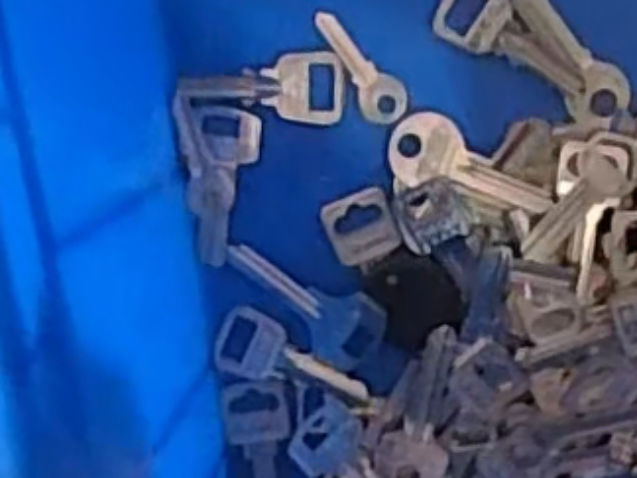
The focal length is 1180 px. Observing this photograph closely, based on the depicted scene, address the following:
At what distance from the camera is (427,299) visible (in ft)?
1.19

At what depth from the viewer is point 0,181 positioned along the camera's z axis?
0.23 m

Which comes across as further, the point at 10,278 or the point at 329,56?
the point at 329,56

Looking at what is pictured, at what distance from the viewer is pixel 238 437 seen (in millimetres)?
386

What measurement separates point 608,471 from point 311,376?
0.324ft

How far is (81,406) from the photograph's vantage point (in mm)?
256

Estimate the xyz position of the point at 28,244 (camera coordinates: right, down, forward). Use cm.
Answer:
(-5.6, 0.1, 24.0)

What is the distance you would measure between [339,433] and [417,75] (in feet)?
0.38

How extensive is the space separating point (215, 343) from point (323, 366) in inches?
1.36

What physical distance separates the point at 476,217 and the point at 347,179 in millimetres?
42

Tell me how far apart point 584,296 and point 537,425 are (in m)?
0.04

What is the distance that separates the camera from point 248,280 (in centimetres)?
37.5

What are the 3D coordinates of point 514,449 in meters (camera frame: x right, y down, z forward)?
(0.061, 0.066, 0.367)

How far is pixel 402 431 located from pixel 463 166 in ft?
0.28

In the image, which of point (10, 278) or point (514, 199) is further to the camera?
point (514, 199)

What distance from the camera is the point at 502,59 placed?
1.157ft

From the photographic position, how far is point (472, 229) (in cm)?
35.3

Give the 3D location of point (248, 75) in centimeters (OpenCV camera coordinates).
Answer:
(-2.0, -4.9, 36.2)

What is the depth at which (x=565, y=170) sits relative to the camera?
351 mm

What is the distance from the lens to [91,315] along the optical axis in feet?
0.90
